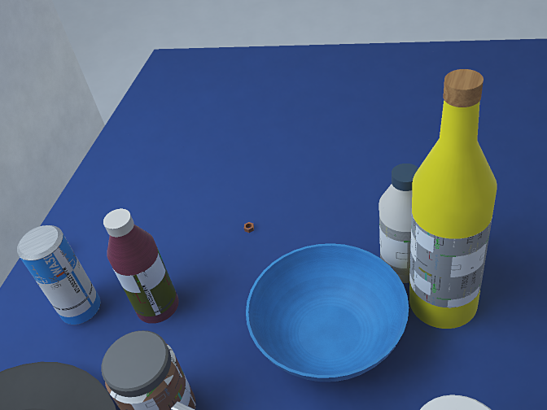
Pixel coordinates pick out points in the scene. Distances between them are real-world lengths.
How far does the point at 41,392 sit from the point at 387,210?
1.444 ft

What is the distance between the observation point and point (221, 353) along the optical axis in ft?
2.234

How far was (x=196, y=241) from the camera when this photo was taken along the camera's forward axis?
2.672 ft

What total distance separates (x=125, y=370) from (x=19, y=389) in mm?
199

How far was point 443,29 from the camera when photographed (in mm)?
2440

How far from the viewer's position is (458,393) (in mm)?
608

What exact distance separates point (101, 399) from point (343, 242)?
1.152 ft

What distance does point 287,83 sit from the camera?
1.062 metres

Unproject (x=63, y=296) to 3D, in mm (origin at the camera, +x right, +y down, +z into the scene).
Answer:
(-249, 108, 695)

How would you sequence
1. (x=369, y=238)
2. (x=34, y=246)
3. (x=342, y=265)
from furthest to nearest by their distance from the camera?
1. (x=369, y=238)
2. (x=342, y=265)
3. (x=34, y=246)

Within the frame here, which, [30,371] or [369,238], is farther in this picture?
[369,238]

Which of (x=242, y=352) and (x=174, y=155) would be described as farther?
(x=174, y=155)

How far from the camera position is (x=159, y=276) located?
0.684 meters

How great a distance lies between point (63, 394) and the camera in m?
0.659

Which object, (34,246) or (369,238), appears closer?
(34,246)

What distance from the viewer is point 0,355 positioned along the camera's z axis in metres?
0.723

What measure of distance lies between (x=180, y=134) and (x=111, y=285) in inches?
12.58

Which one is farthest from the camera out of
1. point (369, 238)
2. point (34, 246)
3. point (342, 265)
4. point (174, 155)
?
point (174, 155)

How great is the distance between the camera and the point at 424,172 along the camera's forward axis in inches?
21.52

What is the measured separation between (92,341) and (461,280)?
0.438 metres

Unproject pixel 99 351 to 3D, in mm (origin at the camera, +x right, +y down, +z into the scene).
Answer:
(-209, 176, 706)

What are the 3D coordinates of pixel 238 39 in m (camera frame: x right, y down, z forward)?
(-0.158, -0.739, 2.635)

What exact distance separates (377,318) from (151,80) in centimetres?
69.3
